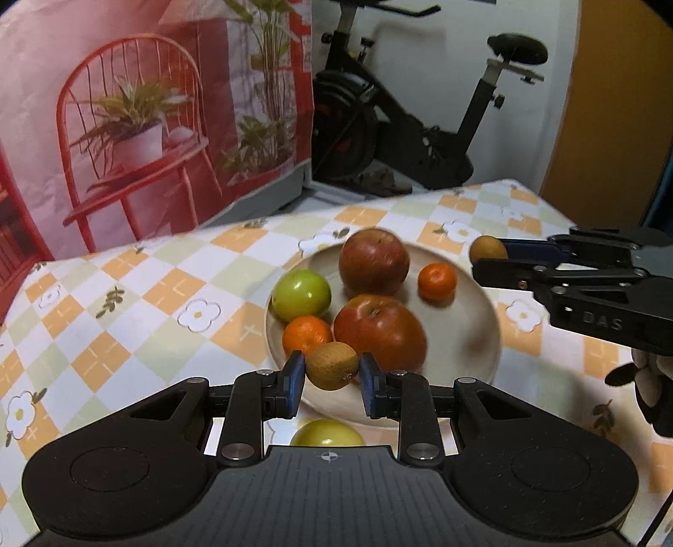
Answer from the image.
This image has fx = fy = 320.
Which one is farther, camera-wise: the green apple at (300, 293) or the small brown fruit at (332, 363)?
The green apple.
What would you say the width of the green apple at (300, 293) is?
4.8 centimetres.
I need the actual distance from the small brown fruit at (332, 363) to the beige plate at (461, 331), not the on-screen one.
15.8 centimetres.
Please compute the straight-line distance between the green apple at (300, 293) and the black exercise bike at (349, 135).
113.9 centimetres.
